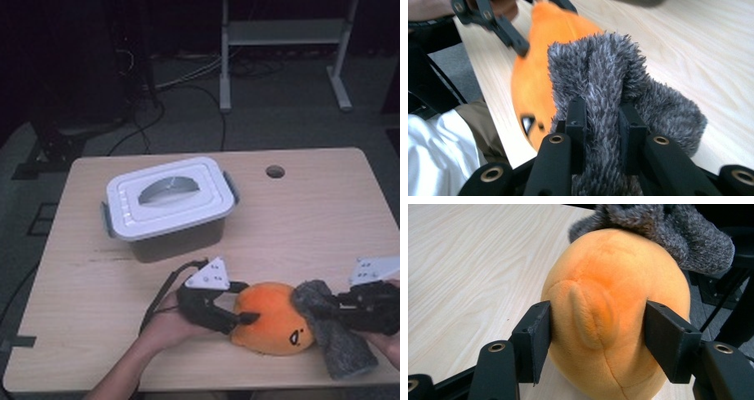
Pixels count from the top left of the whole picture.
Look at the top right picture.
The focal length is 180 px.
The grey sock at 604,122 lies at roughly 0.081 m from the camera.
Relative to the camera, pixel 464,166 is deeper than pixel 529,155 by 0.073 m.
In this image, the depth of pixel 481,53 is roughly 0.313 m.
Measured from the camera, pixel 533,62 sits behind pixel 685,108 by 0.055 m.
Pixel 464,77 is at a depth of 1.312 m.
